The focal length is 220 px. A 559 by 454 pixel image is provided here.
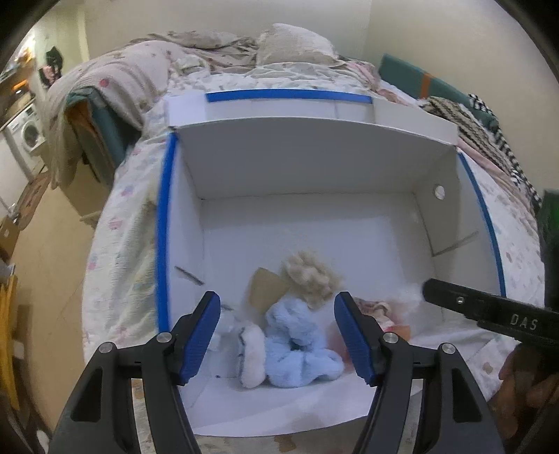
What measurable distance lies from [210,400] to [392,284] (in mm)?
245

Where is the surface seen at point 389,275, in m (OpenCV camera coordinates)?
(0.147, 0.050, 0.252)

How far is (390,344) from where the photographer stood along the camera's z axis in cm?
6.7

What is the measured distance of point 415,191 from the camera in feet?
0.971

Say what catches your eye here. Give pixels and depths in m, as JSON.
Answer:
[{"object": "bed", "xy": [122, 244], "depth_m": 0.247}, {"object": "box", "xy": [314, 164], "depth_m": 0.225}]

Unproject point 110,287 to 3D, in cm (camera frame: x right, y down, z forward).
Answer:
(-22.4, 6.7, 22.0)

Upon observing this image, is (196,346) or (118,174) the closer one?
(196,346)

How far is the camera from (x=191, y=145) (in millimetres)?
171

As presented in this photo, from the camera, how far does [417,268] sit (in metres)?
0.259

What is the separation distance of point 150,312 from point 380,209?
1.110ft

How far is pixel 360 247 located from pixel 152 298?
27.1cm

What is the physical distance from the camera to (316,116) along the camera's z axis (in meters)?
0.363

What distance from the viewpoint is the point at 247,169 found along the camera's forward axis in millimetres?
221

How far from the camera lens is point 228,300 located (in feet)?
0.743

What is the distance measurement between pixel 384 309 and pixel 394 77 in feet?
5.045

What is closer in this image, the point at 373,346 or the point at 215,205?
the point at 373,346

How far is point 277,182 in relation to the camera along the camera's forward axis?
25.0 centimetres
